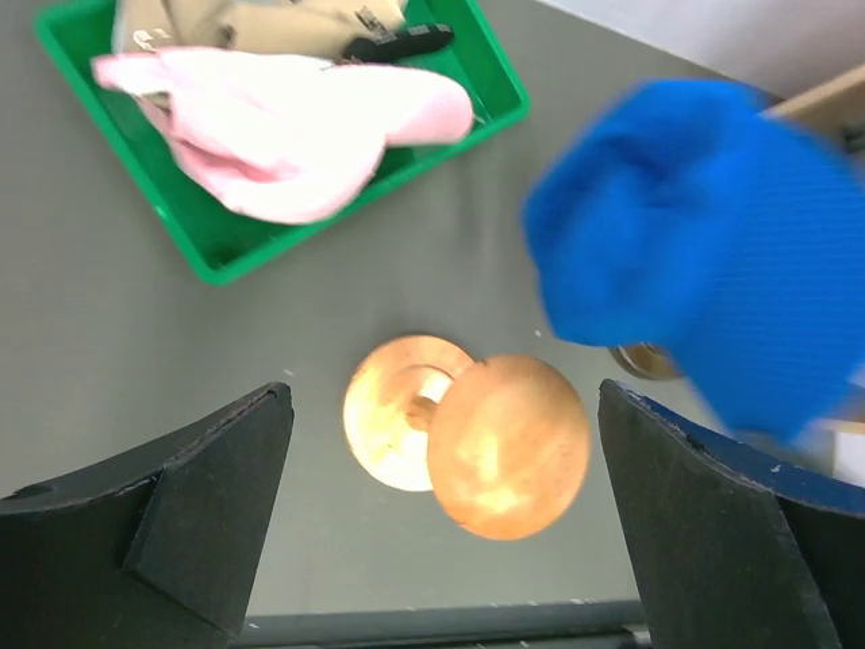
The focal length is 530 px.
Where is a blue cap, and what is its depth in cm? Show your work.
Position in the image: (695, 229)
Endpoints: (661, 345), (781, 122)
Size in pixels = sqrt((781 - 661)^2 + (345 - 122)^2) = 253 px
Actual size: about 11.3 cm
Distance = focal length * actual size / size in pixels = 530 * 11.3 / 253 = 23.7 cm
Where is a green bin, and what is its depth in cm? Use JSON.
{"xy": [223, 244], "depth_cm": 48.8}
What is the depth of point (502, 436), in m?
0.326
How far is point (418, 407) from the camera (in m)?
0.520
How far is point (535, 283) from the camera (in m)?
0.608
